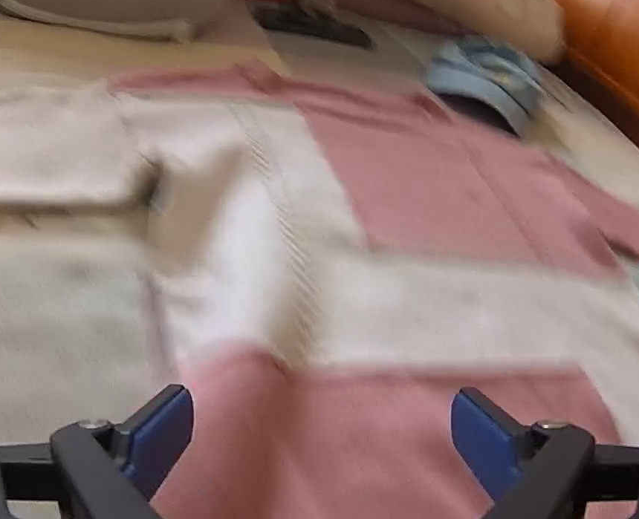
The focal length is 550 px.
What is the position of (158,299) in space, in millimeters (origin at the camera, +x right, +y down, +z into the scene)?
(-83, 21, 278)

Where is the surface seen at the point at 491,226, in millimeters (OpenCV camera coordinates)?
(144, -28, 449)

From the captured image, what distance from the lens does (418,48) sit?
81.7cm

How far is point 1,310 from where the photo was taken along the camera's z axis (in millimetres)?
239

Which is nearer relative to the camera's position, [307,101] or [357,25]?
[307,101]

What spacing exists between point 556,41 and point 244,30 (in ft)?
2.271

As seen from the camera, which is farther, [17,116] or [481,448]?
[17,116]

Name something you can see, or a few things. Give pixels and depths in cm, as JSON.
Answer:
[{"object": "blue cap", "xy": [492, 77], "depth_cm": 68.9}]

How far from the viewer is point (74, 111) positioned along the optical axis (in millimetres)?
379

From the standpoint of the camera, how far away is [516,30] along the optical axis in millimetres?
939

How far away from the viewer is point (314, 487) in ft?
0.739

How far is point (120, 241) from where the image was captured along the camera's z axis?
0.305m

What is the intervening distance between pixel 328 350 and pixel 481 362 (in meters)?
0.099

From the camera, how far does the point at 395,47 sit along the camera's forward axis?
2.562 feet

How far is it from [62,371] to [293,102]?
0.354 metres

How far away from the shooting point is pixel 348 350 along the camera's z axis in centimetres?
29.4

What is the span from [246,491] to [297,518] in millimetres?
24

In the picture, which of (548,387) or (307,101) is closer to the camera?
(548,387)
